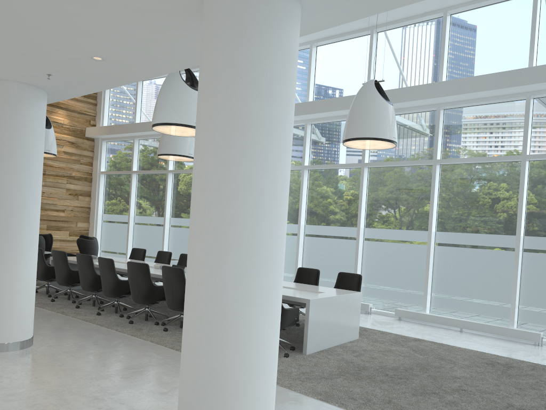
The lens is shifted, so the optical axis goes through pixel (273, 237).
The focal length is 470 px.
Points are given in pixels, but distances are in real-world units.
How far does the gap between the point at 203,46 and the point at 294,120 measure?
28.0ft

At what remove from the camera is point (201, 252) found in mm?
2955

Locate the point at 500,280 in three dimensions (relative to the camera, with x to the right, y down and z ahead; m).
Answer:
(4.10, 0.77, 8.53)

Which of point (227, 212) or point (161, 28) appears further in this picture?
point (161, 28)

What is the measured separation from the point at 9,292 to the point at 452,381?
17.0 feet

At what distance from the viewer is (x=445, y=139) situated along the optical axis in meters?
9.29

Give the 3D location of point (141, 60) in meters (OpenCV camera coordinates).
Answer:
(-1.23, -1.66, 4.43)

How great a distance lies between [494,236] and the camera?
8.63 meters

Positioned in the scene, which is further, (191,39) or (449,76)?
(449,76)

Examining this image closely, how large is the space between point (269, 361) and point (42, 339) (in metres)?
4.31

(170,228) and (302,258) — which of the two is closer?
(302,258)

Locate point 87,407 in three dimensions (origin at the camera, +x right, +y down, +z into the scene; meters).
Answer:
(-1.57, 1.43, 4.01)

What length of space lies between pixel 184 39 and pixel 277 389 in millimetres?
3366

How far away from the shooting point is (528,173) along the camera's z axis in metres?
8.29

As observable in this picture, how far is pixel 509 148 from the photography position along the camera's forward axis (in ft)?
27.9

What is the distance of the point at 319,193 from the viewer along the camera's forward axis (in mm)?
11132

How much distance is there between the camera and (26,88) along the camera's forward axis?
5447 millimetres

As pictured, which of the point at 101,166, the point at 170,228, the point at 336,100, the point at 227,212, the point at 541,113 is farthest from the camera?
the point at 101,166

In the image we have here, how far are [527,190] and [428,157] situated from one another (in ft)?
6.41

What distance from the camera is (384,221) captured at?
1008cm

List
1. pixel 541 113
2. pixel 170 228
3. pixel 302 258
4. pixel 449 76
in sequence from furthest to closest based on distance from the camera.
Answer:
1. pixel 170 228
2. pixel 302 258
3. pixel 449 76
4. pixel 541 113

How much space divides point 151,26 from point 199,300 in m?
2.19

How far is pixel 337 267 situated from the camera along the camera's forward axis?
35.3 ft
